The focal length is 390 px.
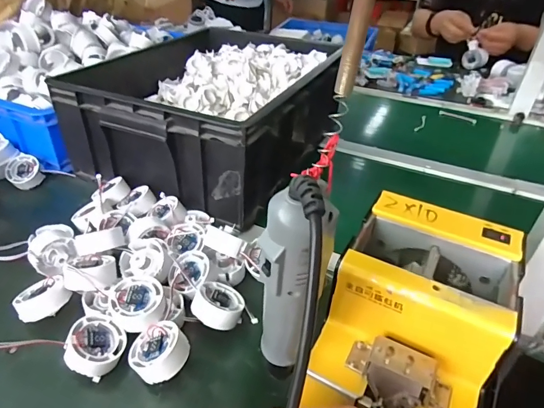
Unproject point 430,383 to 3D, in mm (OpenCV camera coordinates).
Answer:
(110, 125, 282)

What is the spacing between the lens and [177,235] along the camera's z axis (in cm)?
49.9

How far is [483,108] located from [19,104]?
1018 mm

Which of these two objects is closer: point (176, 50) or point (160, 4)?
point (176, 50)

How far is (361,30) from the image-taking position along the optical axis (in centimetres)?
16.0

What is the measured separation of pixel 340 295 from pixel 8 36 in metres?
0.759

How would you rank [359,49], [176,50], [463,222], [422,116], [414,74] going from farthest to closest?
[414,74] > [422,116] > [176,50] > [463,222] > [359,49]

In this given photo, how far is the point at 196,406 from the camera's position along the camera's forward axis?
13.96 inches

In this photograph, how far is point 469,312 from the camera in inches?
11.03

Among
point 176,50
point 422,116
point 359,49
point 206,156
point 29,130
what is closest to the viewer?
point 359,49

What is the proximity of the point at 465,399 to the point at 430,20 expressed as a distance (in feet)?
4.565

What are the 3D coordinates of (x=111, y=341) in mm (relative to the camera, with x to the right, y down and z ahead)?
(-160, 137, 379)

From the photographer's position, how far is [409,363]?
0.957 feet

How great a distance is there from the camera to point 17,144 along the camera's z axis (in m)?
0.658

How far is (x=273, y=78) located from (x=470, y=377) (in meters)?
0.570

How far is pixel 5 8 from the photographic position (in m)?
0.865

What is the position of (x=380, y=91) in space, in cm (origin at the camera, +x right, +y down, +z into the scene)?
(28.6, -29.9, 106.0)

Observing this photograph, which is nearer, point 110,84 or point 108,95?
point 108,95

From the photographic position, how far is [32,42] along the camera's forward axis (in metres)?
0.704

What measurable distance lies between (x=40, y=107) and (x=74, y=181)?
0.421 feet

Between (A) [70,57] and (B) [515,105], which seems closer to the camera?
(A) [70,57]

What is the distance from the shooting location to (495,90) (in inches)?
41.31

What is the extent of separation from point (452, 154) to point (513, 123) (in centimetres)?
14.3
